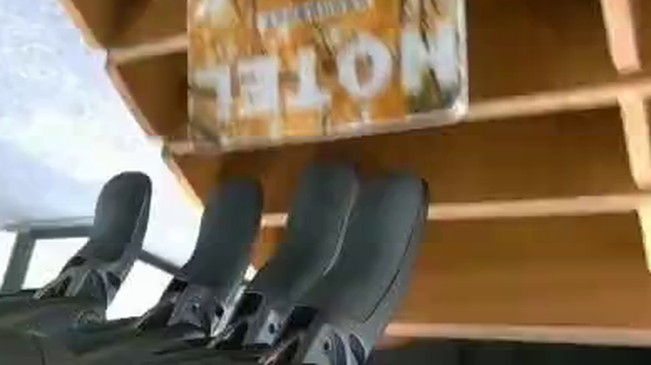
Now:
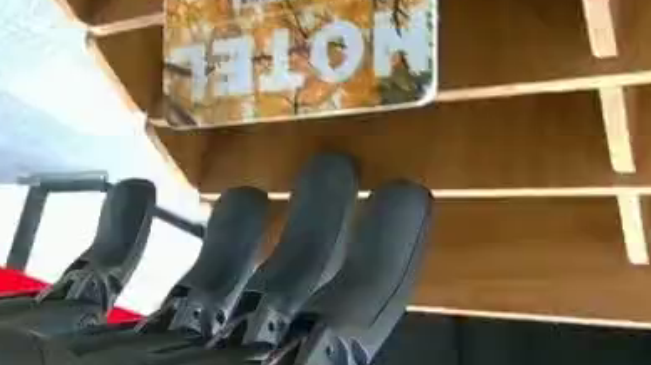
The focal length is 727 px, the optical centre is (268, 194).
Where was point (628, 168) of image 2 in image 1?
[649, 179]
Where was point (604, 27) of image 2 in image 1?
[626, 38]
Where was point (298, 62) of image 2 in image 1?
[326, 81]
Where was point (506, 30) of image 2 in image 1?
[526, 49]
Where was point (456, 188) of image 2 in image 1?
[473, 201]
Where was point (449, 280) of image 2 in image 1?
[469, 301]
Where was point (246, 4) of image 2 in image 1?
[271, 25]
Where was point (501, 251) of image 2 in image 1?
[520, 271]
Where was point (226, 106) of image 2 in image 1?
[253, 125]
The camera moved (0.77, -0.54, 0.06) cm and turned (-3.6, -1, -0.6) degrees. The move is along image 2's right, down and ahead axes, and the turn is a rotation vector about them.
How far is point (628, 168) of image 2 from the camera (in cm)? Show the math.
Match in image 1: (649, 179)
Lens distortion: small
Corrected for the turn = (649, 179) rotated by (3.6, 1, 0.6) degrees = (667, 137)
Parallax in x = 667 - 628 = 39 px
Pixels from centre = 667 - 268 = 399 px
Depth = (focal length × move right - pixels from centre × move ahead) / parallax = (727 × 0.77 - 399 × 0.06) / 39 = (559.79 - 23.94) / 39 = 535.85 / 39 = 13.7 cm
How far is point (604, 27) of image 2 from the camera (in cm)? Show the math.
Match in image 1: (626, 38)
Lens distortion: small
Corrected for the turn = (626, 38) rotated by (3.6, 1, 0.6) degrees = (650, -8)
Parallax in x = 650 - 604 = 46 px
Pixels from centre = 650 - 268 = 382 px
Depth = (focal length × move right - pixels from centre × move ahead) / parallax = (727 × 0.77 - 382 × 0.06) / 46 = (559.79 - 22.92) / 46 = 536.87 / 46 = 11.7 cm
